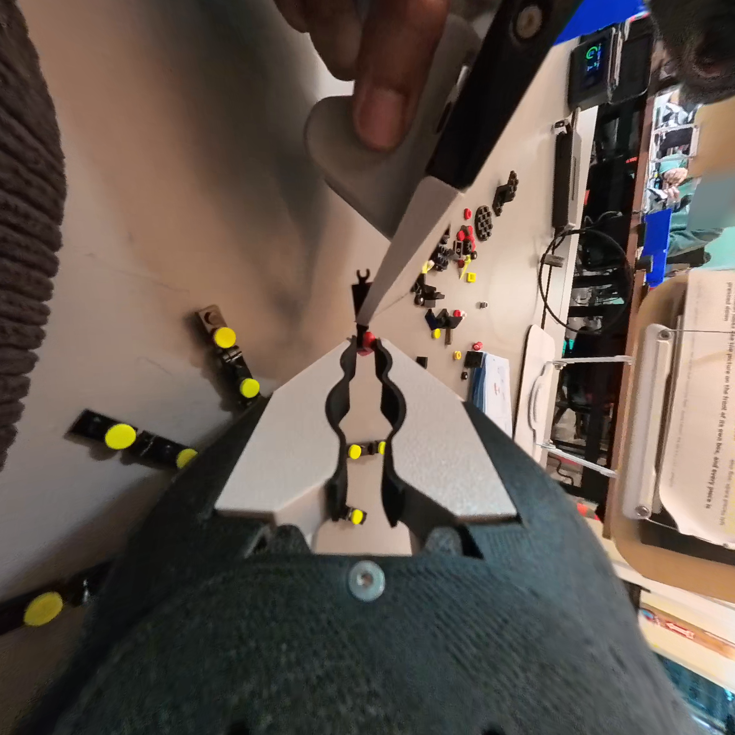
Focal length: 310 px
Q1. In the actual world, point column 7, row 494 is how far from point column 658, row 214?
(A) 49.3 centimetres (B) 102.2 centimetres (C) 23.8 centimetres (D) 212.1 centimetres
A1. D

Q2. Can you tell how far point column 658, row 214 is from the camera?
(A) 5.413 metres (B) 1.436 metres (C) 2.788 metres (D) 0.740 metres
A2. B

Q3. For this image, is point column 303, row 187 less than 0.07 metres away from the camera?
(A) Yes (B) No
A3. B

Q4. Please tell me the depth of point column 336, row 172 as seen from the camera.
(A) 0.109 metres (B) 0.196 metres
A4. A

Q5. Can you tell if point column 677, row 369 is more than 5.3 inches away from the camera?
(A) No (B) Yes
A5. B

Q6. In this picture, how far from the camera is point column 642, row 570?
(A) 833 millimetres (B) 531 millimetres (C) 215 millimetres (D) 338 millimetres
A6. D

